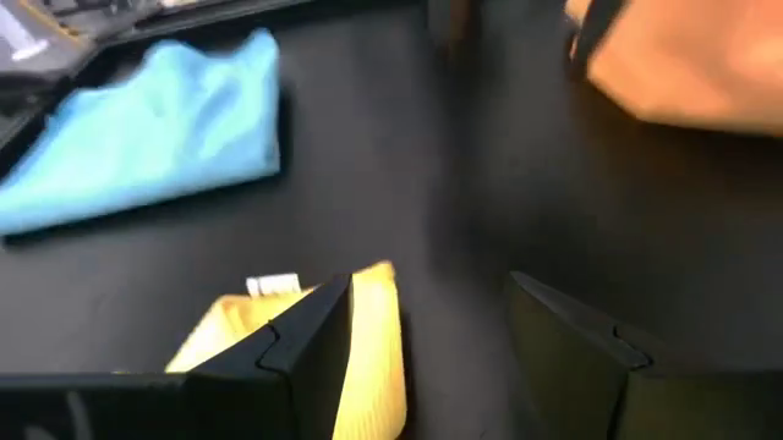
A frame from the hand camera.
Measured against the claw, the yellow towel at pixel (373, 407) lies left.
